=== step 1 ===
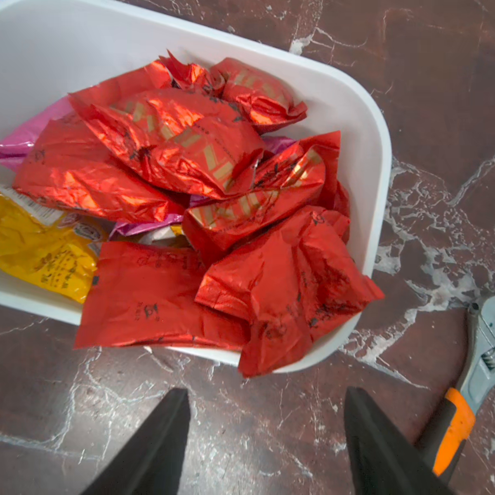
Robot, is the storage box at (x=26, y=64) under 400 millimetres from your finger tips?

yes

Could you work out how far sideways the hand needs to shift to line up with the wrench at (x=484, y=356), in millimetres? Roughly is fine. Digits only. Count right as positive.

+165

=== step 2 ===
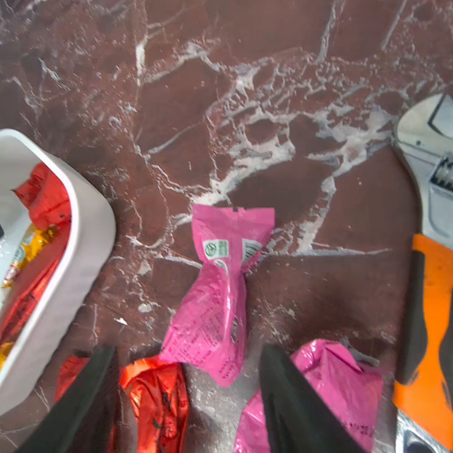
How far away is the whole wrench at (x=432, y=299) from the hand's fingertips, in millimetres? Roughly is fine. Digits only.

152

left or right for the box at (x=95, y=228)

left

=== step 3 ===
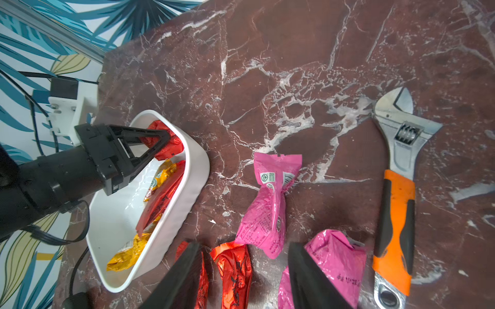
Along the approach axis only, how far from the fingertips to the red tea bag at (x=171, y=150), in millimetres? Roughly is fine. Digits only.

182

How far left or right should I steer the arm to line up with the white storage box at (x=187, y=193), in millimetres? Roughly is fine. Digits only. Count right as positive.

-80

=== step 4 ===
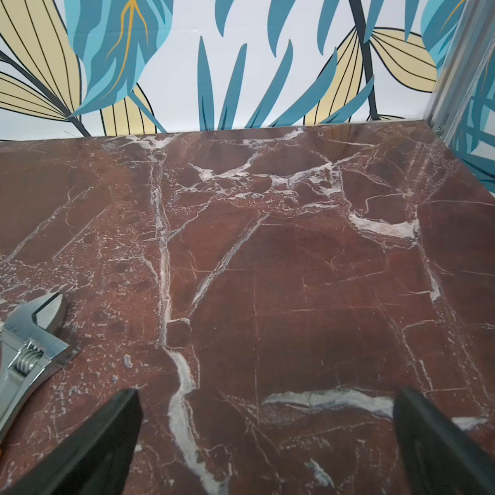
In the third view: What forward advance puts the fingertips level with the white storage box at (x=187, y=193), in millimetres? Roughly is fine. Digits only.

133

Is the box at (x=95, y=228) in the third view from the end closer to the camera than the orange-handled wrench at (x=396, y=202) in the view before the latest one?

no

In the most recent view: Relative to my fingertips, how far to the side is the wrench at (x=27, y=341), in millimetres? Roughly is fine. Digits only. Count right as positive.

-159

